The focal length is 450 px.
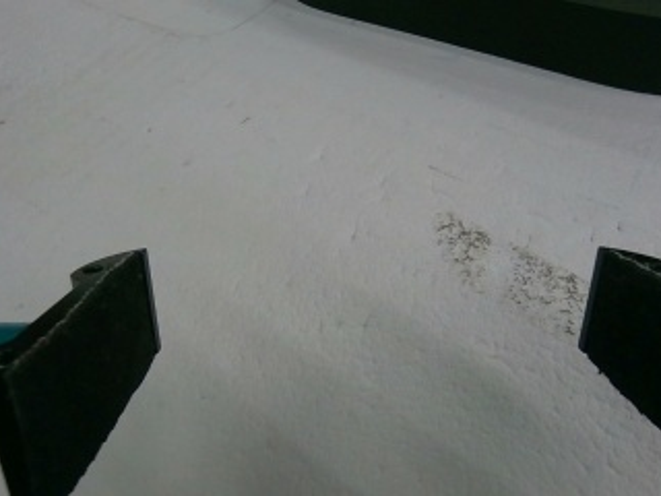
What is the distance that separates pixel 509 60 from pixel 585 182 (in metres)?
0.08

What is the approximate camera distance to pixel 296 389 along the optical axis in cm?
12.7

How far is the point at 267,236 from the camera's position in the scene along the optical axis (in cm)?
16.0

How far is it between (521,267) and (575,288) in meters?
0.02

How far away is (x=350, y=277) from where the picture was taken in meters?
0.15

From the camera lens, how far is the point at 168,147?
19.3cm

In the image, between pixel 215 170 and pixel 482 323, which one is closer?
pixel 482 323

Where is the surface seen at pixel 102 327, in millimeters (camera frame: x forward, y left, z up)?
(73, 38, -13)

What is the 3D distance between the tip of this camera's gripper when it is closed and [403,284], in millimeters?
36

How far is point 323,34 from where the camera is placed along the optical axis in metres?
0.23

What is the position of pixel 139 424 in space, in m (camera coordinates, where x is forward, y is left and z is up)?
(0.125, 0.054, -0.050)

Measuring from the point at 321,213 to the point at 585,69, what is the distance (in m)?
0.13

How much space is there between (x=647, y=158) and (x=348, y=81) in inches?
4.86

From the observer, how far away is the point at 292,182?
6.83 inches

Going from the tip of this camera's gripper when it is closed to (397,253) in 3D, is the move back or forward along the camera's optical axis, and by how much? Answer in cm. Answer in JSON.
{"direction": "forward", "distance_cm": 3.8}

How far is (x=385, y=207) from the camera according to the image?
0.16 metres

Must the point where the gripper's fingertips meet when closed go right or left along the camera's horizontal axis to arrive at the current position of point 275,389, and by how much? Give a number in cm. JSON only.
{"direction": "left", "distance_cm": 2.2}

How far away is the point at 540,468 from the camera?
111mm

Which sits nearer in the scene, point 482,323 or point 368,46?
point 482,323

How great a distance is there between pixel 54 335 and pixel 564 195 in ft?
0.52

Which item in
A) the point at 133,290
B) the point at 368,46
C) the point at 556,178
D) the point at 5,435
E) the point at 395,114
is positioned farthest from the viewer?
the point at 368,46

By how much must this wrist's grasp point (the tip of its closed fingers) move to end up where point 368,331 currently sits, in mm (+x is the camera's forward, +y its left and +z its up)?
(23, -5, -17)

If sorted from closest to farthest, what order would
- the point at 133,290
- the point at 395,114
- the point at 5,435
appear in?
the point at 5,435 → the point at 133,290 → the point at 395,114

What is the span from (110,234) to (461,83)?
6.28 inches

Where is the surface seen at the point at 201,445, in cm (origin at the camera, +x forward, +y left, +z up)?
(12.1, 3.5, -5.4)

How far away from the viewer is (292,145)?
0.610 ft
